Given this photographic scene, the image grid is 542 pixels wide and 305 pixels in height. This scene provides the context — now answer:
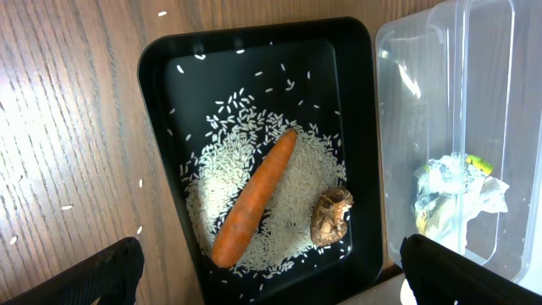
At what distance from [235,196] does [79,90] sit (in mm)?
145

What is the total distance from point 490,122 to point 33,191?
531 mm

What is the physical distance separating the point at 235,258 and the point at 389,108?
0.23 m

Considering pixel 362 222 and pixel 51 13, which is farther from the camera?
pixel 362 222

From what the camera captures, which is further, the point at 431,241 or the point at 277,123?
the point at 277,123

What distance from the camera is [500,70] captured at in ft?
1.25

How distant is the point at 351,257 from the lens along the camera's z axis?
323mm

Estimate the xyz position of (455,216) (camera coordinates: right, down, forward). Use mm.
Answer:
(219, 76, 327)

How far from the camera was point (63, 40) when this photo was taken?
0.18m

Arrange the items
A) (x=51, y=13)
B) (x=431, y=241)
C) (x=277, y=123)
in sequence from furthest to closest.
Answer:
(x=277, y=123)
(x=51, y=13)
(x=431, y=241)

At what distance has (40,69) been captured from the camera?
181mm

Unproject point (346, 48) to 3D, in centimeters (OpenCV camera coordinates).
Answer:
(6.8, -9.6, 25.2)

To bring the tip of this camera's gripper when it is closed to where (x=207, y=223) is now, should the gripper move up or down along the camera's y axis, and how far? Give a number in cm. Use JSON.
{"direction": "down", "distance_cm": 2.9}

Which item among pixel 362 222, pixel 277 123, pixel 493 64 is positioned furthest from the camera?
pixel 493 64

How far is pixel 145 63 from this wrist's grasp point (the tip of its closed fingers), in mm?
150

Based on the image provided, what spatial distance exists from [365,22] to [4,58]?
0.29m

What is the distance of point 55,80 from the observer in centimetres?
18.5

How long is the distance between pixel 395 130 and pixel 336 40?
0.13m

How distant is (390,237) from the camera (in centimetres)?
35.4

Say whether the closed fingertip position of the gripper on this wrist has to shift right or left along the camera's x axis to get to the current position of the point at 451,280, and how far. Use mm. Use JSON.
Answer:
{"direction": "right", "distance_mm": 47}

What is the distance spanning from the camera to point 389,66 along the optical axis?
291 millimetres

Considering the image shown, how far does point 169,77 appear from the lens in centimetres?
21.1

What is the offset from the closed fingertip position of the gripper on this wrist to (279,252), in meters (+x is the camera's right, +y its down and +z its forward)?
(0.008, 0.070, 0.190)

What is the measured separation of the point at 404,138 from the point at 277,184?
169mm

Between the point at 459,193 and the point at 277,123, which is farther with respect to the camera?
the point at 459,193

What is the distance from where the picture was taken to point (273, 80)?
0.24 m

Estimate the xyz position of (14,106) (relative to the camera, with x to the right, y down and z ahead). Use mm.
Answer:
(-171, -31, 180)
